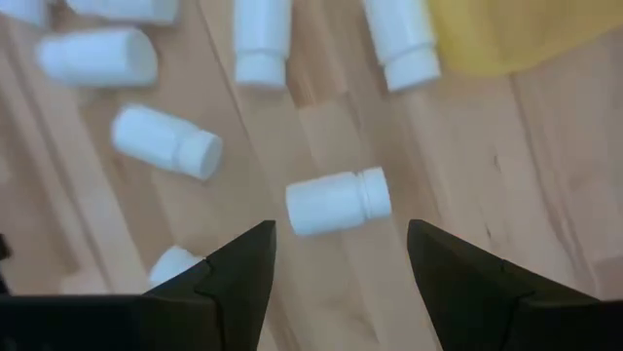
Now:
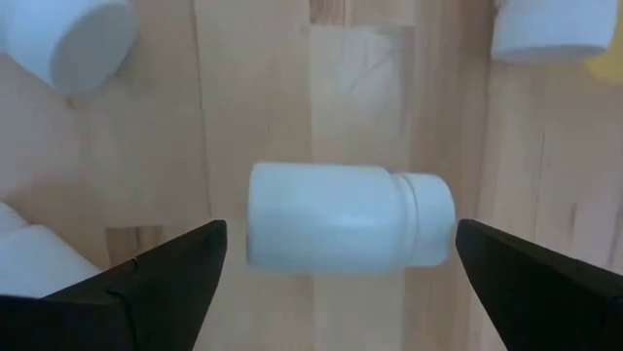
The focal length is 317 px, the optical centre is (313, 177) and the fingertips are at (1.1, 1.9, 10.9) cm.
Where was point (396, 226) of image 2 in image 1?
[358, 201]
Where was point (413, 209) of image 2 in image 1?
[365, 191]
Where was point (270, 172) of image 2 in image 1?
[294, 190]
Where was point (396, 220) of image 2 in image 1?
[357, 198]
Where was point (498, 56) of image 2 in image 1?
[393, 91]
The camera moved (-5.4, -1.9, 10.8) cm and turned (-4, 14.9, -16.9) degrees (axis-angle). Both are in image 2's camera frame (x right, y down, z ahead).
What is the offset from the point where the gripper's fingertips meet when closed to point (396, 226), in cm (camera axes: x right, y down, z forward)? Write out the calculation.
Same point in image 1: (358, 201)
Lens distortion: small
Corrected for the turn = (358, 201) rotated by (4, -14.9, 16.9) degrees = (271, 179)
Parallax in x = 271 - 396 = -125 px
Pixels from centre = 271 - 313 = -42 px
Depth = (focal length * move right - pixels from centre * move ahead) / parallax = (317 * (-5.4) - (-42) * 10.8) / (-125) = (-1711.8 - (-453.6)) / (-125) = -1258.2 / (-125) = 10.1 cm
Right of the camera = (x - centre x) * depth / focal length = (396 - 313) * 10.1 / 317 = 2.6 cm
Down from the camera = (y - centre y) * depth / focal length = (226 - 177) * 10.1 / 317 = 1.6 cm
From the fingertips = (right, down, depth) - fingertips = (2.6, 1.6, 10.1) - (1.1, 1.9, 10.9) = (1.5, -0.3, -0.8) cm
Would the fingertips close on that exact spot? yes
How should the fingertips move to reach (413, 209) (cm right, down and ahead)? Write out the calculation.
Same point in image 1: (365, 191)
Lens distortion: small
Corrected for the turn = (365, 191) rotated by (4, -14.9, 16.9) degrees = (280, 171)
Parallax in x = 280 - 413 = -133 px
Pixels from centre = 280 - 313 = -33 px
Depth = (focal length * move right - pixels from centre * move ahead) / parallax = (317 * (-5.4) - (-33) * 10.8) / (-133) = (-1711.8 - (-356.4)) / (-133) = -1355.4 / (-133) = 10.2 cm
Right of the camera = (x - centre x) * depth / focal length = (413 - 313) * 10.2 / 317 = 3.2 cm
Down from the camera = (y - centre y) * depth / focal length = (209 - 177) * 10.2 / 317 = 1.0 cm
From the fingertips = (right, down, depth) - fingertips = (3.2, 1.0, 10.2) - (1.1, 1.9, 10.9) = (2.1, -0.9, -0.7) cm
Would the fingertips close on that exact spot? maybe
